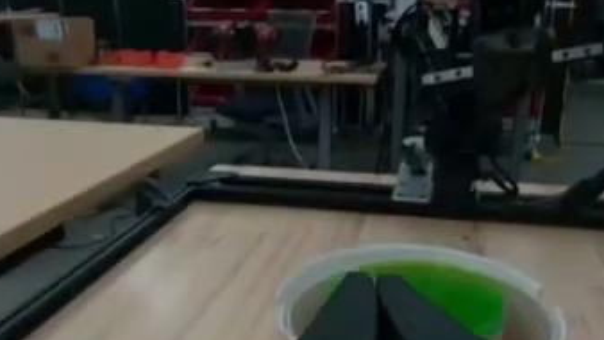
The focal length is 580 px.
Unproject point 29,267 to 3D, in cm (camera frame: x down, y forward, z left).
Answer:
(11.5, 68.8, 31.8)

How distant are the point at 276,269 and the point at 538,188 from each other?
46.6 centimetres

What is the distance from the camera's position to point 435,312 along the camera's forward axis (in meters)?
0.09

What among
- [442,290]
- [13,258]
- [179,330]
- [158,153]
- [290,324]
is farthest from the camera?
[158,153]

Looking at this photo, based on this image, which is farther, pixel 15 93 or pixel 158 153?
pixel 15 93

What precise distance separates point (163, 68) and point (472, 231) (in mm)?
2785

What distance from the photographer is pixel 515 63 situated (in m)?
0.51

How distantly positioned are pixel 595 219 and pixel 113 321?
1.975 ft

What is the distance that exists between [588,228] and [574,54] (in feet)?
0.97

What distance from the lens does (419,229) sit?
2.436ft

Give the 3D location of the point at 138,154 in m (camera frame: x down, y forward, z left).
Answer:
(-0.023, 0.961, 0.265)

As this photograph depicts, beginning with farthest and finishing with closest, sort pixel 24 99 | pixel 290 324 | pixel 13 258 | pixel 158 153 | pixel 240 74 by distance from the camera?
pixel 24 99
pixel 240 74
pixel 158 153
pixel 13 258
pixel 290 324

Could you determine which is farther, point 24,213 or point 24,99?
point 24,99

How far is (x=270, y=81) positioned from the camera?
10.036 ft

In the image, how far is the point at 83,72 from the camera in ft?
11.07

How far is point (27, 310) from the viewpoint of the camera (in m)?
0.52

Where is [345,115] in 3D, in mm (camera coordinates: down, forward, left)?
(-350, 3790, -290)

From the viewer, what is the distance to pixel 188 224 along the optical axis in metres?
0.77

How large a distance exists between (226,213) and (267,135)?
3.01m

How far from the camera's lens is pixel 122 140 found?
1.06 meters

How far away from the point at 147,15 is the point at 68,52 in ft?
4.99

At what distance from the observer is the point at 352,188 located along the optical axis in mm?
858

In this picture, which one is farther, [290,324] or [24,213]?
[24,213]
